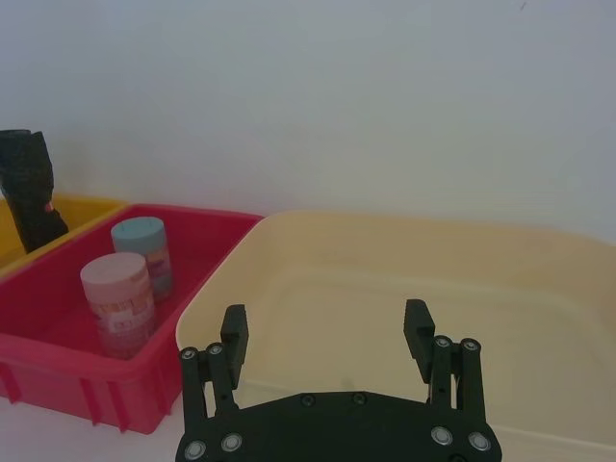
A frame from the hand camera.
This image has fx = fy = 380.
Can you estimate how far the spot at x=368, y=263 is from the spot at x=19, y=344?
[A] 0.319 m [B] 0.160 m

[A] 0.319 m

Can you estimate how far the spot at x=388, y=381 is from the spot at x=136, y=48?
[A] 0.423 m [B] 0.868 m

[A] 0.423 m

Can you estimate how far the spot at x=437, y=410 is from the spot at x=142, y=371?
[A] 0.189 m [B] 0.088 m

[A] 0.189 m

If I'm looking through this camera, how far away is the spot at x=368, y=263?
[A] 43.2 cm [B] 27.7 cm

[A] 43.2 cm

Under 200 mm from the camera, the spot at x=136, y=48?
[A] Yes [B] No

[B] No

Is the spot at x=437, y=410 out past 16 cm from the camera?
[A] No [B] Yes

[A] No

